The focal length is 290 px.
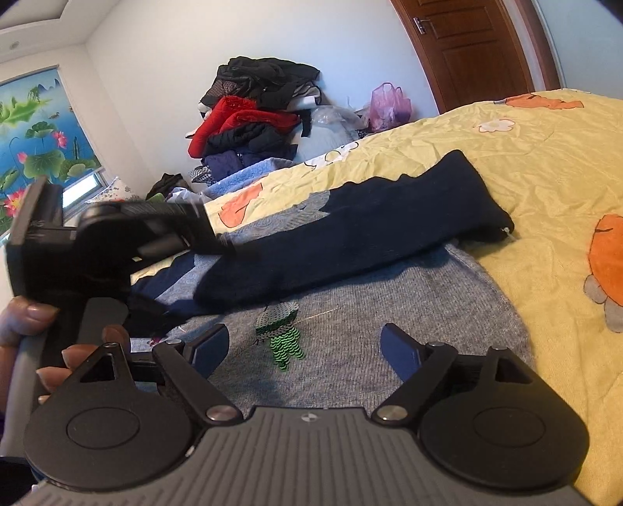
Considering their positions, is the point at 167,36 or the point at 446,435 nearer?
the point at 446,435

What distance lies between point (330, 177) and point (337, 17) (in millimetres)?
2034

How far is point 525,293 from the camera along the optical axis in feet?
0.41

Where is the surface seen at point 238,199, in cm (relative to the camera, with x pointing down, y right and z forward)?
(-11.6, -13.4, 54.5)

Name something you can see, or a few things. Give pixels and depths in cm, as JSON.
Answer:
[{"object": "brown wooden door", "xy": [471, 50], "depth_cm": 147.5}, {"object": "pink plastic bag", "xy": [389, 103], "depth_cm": 163.0}]

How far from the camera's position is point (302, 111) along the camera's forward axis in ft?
5.54

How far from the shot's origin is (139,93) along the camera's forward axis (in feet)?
6.86

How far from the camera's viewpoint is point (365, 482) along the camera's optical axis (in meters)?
0.04

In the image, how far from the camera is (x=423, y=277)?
170 millimetres

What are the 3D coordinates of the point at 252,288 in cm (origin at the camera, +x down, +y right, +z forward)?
(2.4, -4.6, 23.9)

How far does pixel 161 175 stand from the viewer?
2.61 meters

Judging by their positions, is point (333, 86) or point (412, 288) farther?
point (333, 86)

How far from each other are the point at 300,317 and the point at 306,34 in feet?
7.47

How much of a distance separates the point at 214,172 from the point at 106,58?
86.56 inches

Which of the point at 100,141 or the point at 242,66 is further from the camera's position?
the point at 100,141

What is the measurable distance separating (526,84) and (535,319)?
2.55 metres

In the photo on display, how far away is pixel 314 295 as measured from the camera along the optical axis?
210mm

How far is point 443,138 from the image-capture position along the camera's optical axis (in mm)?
357
